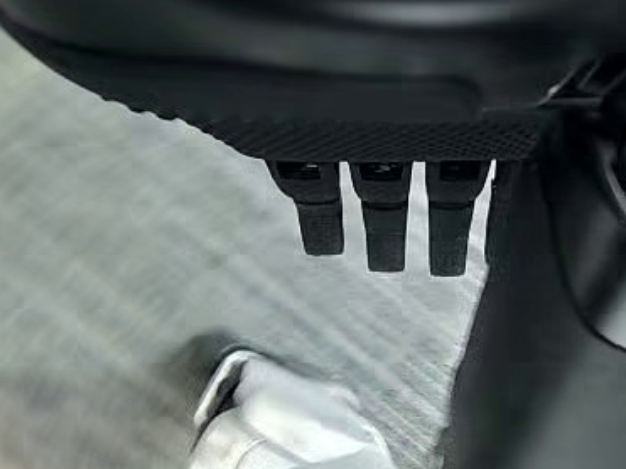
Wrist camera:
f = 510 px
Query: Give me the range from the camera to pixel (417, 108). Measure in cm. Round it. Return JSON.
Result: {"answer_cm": 6}
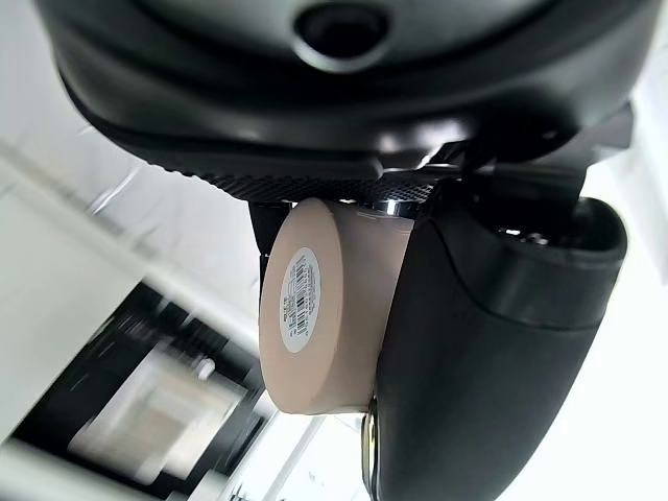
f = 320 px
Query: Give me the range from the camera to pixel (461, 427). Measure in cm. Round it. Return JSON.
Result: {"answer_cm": 6}
